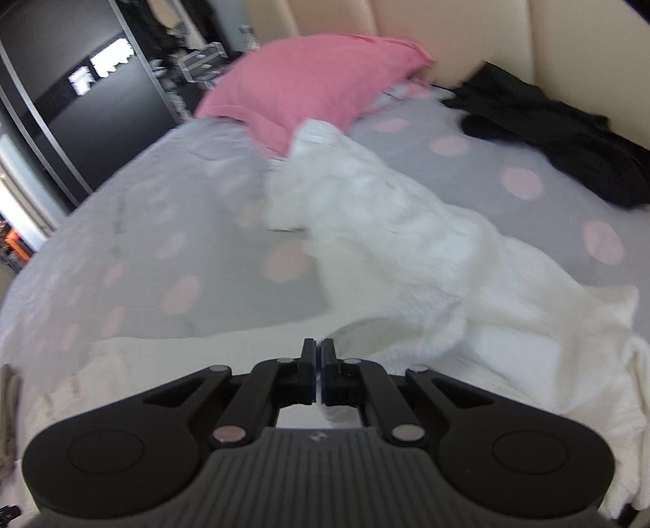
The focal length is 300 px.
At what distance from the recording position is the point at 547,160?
365 millimetres

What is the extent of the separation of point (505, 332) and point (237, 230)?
423 millimetres

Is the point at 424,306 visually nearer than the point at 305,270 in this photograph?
Yes

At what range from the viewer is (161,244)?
560 mm

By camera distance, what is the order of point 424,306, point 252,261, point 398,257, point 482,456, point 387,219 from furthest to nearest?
1. point 252,261
2. point 387,219
3. point 398,257
4. point 424,306
5. point 482,456

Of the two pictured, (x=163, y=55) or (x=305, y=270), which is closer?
(x=305, y=270)

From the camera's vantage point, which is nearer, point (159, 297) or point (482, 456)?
point (482, 456)

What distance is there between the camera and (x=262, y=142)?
660mm

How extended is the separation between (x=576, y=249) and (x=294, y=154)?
48.9 cm

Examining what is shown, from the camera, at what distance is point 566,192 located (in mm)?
319

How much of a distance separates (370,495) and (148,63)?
2.58 m

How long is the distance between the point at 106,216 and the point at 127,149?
59.23 inches

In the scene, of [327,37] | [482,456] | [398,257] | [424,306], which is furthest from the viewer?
[327,37]

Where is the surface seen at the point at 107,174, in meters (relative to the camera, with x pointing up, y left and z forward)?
(0.789, 1.682, 1.892)

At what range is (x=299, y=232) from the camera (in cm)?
43.8

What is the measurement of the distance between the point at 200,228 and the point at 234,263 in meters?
0.16

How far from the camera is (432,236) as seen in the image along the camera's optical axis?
332mm

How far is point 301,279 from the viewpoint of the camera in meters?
0.38

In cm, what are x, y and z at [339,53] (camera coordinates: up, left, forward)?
(52.2, -4.7, 58.3)

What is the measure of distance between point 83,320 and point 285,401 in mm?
644

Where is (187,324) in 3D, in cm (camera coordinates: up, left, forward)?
(-6.9, 18.4, 39.3)

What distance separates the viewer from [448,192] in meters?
0.39

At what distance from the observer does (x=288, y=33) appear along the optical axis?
96.5 centimetres
